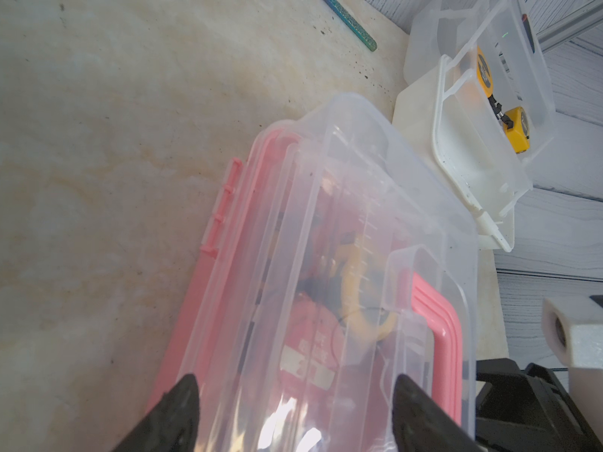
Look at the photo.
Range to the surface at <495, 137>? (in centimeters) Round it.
The range from the camera to the surface at <495, 137> is 37 centimetres.
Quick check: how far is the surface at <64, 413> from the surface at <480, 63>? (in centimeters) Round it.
Straight-line distance, the surface at <64, 413> to the surface at <480, 63>: 51 centimetres.
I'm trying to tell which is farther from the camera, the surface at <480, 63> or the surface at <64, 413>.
Comparing how far the surface at <480, 63> and the surface at <64, 413> are from the camera, the farther is the surface at <480, 63>.
